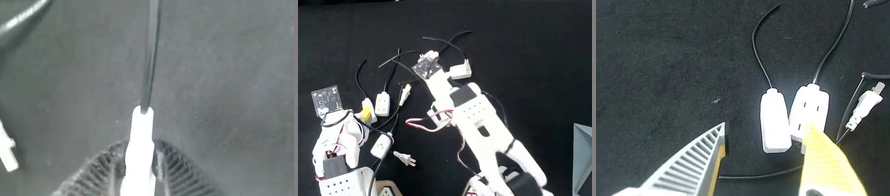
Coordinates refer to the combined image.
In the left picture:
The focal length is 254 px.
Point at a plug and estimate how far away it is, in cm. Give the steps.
Pixel: (139, 151)
Endpoints: (125, 158), (152, 162)
Size in pixels = sqrt((152 - 125)**2 + (162 - 158)**2) = 27 px
Physical size ~ 1.3 cm
Depth = focal length * physical size / size in pixels = 254 * 1.3 / 27 = 12.2 cm
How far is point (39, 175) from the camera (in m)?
0.195
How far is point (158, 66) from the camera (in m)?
0.172
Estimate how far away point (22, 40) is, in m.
0.167
